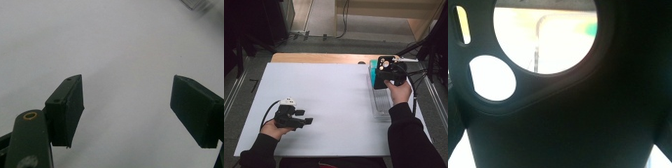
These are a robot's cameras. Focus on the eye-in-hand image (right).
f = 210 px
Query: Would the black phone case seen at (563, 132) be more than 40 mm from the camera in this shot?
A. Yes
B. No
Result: A
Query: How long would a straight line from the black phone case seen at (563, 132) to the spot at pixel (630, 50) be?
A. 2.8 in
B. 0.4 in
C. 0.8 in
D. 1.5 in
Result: D
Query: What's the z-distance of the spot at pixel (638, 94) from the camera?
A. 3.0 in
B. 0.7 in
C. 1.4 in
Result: A
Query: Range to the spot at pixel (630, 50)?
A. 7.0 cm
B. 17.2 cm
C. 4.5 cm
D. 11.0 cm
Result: A
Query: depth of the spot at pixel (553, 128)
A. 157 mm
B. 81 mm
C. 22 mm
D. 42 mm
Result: B
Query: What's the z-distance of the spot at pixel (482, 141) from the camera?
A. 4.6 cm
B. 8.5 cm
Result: B
